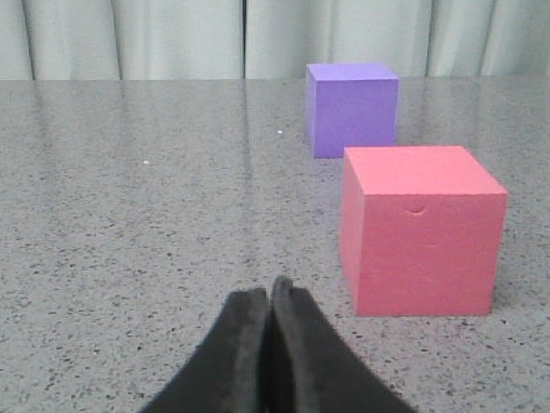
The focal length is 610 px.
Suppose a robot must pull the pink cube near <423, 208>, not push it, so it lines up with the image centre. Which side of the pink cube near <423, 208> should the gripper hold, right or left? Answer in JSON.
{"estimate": "left"}
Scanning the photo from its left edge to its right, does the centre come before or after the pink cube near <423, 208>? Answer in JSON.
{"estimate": "before"}
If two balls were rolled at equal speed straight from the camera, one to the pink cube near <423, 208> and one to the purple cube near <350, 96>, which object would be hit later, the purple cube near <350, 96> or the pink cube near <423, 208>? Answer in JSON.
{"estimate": "the purple cube"}
